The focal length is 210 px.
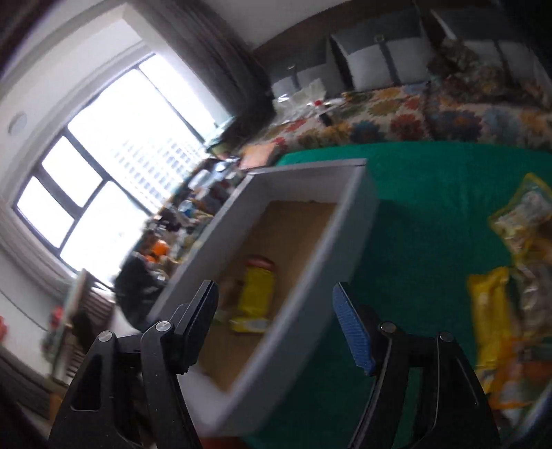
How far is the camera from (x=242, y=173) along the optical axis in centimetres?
95.6

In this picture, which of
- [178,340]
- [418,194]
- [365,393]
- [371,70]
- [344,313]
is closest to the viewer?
[178,340]

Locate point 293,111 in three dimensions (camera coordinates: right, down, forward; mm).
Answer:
(130, -729, 1160)

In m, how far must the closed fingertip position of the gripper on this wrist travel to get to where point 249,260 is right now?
0.273

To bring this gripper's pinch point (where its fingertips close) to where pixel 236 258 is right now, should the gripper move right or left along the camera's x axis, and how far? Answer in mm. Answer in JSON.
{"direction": "left", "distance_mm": 78}

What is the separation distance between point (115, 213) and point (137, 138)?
0.754 metres

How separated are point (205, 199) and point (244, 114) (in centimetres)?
95.0

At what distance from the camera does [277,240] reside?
1.348 feet

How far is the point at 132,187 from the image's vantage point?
1.675m

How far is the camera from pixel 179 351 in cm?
6.3

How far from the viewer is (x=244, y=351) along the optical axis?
0.936 feet

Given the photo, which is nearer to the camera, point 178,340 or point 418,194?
point 178,340

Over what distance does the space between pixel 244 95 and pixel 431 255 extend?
1689 millimetres

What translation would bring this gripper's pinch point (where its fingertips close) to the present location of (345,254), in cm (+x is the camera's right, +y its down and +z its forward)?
(9.4, -0.4, 13.4)

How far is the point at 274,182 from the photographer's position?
0.450 meters

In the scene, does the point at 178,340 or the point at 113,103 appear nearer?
the point at 178,340

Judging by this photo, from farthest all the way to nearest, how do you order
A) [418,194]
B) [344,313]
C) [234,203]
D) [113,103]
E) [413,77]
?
[113,103] > [413,77] > [234,203] > [418,194] > [344,313]

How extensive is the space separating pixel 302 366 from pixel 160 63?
2.528 m

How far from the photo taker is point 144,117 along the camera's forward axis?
61.27 inches

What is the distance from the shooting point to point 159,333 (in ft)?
0.214

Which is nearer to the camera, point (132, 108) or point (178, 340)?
point (178, 340)

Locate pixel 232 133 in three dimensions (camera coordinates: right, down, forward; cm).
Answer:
(-30.1, -72.6, 146.4)

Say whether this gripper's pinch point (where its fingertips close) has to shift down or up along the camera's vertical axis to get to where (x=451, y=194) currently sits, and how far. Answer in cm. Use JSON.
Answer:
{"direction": "up", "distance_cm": 9.0}

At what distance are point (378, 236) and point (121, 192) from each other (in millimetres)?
2134

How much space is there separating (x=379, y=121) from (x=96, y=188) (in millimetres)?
2217

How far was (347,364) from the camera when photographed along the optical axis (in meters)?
0.198

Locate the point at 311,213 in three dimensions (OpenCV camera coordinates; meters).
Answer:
(0.075, -0.029, 0.404)
